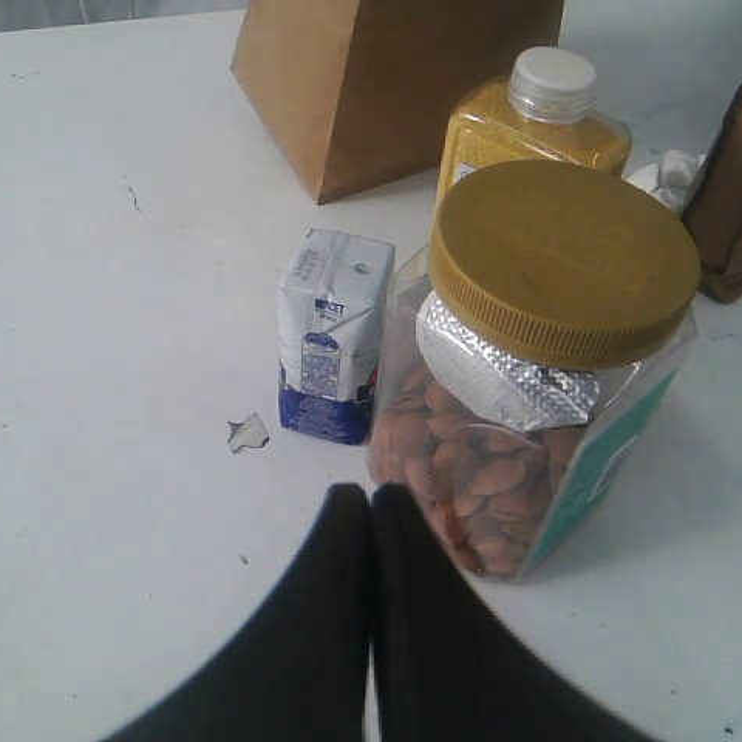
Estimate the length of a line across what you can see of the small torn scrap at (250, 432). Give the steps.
Physical size ≈ 2.0 cm
Edges: (228, 442), (265, 427)
Size in the image = √((265 − 228)² + (442 − 427)²) = 40 px
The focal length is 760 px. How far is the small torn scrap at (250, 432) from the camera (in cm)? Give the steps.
Depth = focal length × physical size / size in the image = 760 × 2.0 / 40 = 38.0 cm
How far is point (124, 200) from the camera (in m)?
0.51
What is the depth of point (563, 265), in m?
0.25
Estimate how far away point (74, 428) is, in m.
0.38
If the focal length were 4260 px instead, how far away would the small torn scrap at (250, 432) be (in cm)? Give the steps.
Depth = focal length × physical size / size in the image = 4260 × 2.0 / 40 = 213.0 cm
